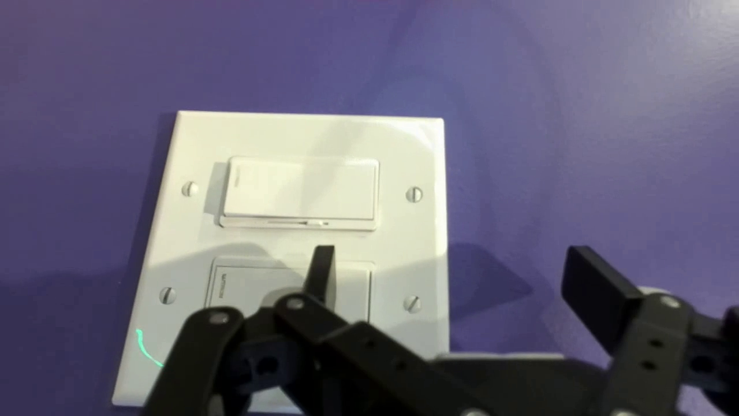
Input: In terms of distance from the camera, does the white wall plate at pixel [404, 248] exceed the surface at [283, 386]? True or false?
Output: true
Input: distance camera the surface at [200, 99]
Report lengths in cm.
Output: The depth is 20.6 cm.
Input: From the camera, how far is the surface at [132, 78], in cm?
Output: The camera is 21.0 cm from the surface at [132, 78].
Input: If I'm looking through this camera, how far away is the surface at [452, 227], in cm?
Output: 18.2 cm or so.
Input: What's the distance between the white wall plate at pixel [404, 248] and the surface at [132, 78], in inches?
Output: Straight line: 6.3 in.
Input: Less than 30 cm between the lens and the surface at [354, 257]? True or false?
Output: true
